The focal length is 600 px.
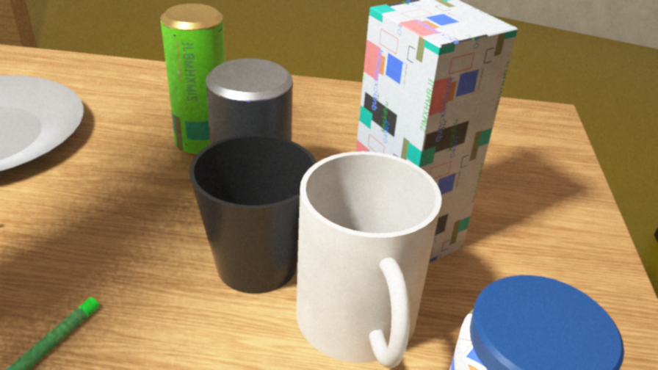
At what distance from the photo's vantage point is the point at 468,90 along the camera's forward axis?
389mm

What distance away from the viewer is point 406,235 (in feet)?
1.103

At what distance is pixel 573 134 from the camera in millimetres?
654

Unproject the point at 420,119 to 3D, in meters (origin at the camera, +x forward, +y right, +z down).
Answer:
(0.387, 0.059, -0.042)

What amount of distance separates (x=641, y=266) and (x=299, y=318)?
0.939 feet

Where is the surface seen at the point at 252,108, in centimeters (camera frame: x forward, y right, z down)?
(43.8, -5.5, -5.6)

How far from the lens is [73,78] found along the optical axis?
69.5 centimetres

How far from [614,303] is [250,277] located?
0.274 meters

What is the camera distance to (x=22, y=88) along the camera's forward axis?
0.641m

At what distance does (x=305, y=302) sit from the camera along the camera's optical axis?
15.45 inches

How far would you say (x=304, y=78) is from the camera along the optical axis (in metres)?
0.726

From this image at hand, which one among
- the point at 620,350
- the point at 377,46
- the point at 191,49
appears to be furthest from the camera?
the point at 191,49

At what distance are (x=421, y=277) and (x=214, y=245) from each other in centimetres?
14.5

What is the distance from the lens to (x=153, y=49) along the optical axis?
7.862 ft

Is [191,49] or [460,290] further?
[191,49]

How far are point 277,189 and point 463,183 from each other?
14.1 centimetres

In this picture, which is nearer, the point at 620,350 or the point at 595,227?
the point at 620,350
